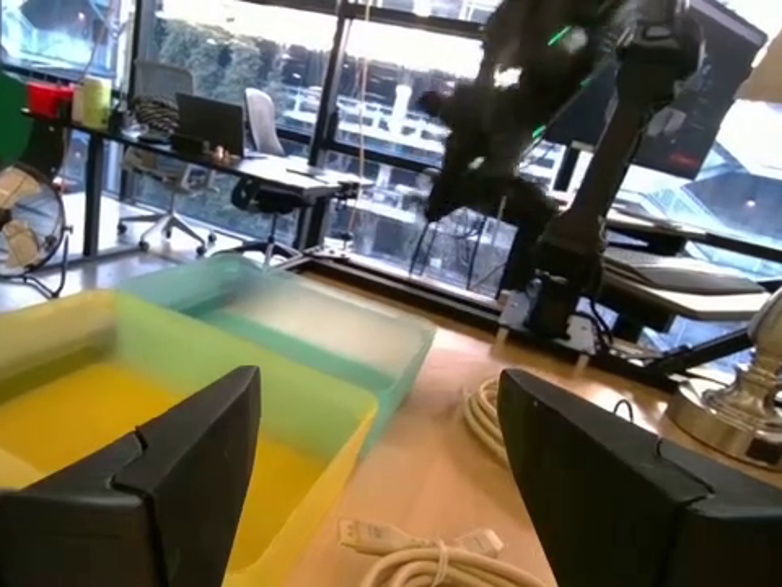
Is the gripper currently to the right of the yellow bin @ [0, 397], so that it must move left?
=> Yep
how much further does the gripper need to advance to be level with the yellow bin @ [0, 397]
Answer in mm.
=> About 230 millimeters
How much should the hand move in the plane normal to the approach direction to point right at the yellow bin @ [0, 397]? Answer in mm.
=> Left 245 millimeters; down 138 millimeters
